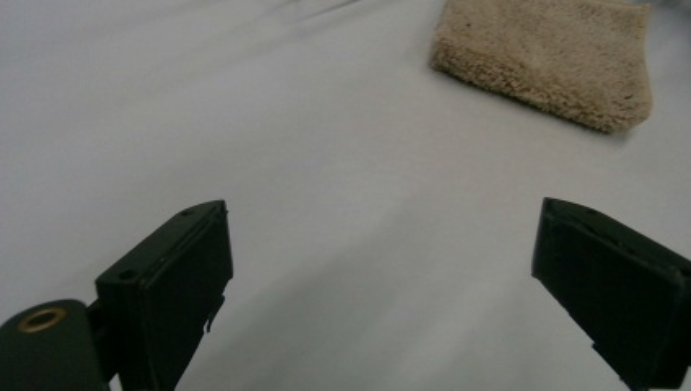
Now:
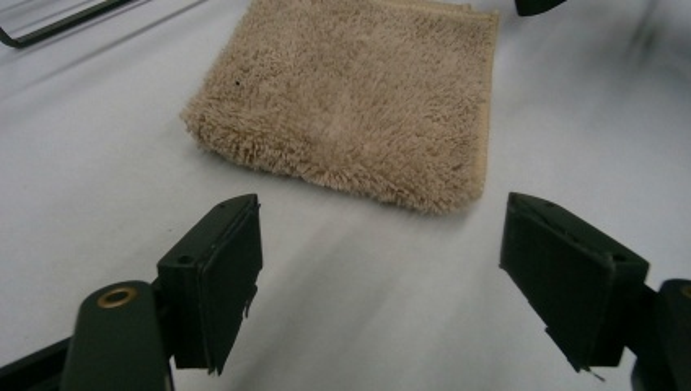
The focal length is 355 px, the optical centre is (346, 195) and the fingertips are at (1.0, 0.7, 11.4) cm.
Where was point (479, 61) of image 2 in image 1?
[634, 37]
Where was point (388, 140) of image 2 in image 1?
[576, 74]
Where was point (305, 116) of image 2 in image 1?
[515, 52]
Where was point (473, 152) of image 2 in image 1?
[640, 89]
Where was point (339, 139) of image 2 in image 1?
[541, 68]
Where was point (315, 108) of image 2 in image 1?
[520, 48]
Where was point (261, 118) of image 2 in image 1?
[487, 47]
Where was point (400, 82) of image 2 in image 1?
[577, 42]
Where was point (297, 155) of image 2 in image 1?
[514, 73]
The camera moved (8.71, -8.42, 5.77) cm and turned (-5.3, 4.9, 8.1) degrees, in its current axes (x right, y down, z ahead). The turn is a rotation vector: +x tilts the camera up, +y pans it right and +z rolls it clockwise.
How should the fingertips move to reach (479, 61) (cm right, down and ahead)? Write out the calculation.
Match in image 1: (634, 37)
Lens distortion: small
Corrected for the turn = (634, 37) rotated by (5.3, -4.9, -8.1) degrees = (573, -30)
Disparity in x = 573 − 479 = 94 px
Pixels from centre = 573 − 346 = 227 px
Depth = (focal length × move right − pixels from centre × move ahead) / disparity = (355 × 8.71 − 227 × 5.77) / 94 = (3092.05 − 1309.79) / 94 = 1782.26 / 94 = 19.0 cm
Right of the camera = (x − centre x) × depth / focal length = (479 − 346) × 19.0 / 355 = 7.1 cm
Down from the camera = (y − centre y) × depth / focal length = (61 − 195) × 19.0 / 355 = -7.2 cm
From the fingertips = (right, down, depth) − fingertips = (7.1, -7.2, 19.0) − (1.0, 0.7, 11.4) = (6.1, -7.9, 7.6) cm
If I closed now, would that point be between the fingertips? no
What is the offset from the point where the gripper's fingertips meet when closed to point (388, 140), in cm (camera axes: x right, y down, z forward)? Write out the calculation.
Match in image 1: (576, 74)
Lens distortion: small
Corrected for the turn = (576, 74) rotated by (5.3, -4.9, -8.1) degrees = (522, 14)
Disparity in x = 522 − 388 = 134 px
Pixels from centre = 522 − 346 = 176 px
Depth = (focal length × move right − pixels from centre × move ahead) / disparity = (355 × 8.71 − 176 × 5.77) / 134 = (3092.05 − 1015.52) / 134 = 2076.53 / 134 = 15.5 cm
Right of the camera = (x − centre x) × depth / focal length = (388 − 346) × 15.5 / 355 = 1.8 cm
Down from the camera = (y − centre y) × depth / focal length = (140 − 195) × 15.5 / 355 = -2.4 cm
From the fingertips = (right, down, depth) − fingertips = (1.8, -2.4, 15.5) − (1.0, 0.7, 11.4) = (0.8, -3.1, 4.1) cm
If I closed now, would that point be between the fingertips? no
